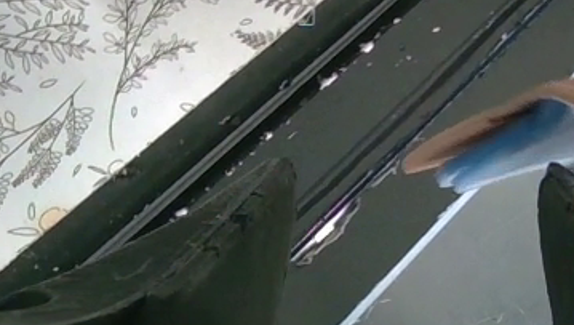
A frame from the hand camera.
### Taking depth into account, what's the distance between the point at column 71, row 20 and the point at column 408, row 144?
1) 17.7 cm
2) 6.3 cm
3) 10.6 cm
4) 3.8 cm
1)

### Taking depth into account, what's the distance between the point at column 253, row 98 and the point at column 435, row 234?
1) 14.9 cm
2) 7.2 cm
1)

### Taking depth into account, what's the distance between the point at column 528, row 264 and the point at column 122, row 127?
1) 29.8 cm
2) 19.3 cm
1)

